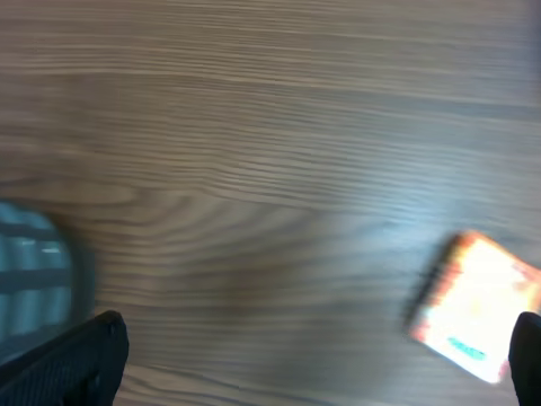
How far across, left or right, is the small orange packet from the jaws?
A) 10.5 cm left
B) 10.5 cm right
B
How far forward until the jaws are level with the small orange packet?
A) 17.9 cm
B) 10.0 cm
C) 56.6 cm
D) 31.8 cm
B
